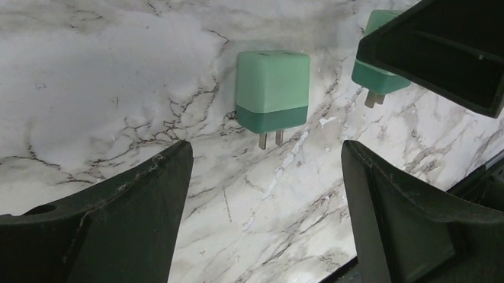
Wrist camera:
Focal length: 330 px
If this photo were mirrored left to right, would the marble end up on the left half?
no

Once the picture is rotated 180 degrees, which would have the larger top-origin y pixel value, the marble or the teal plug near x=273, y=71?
the marble

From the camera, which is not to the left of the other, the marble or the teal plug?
the teal plug

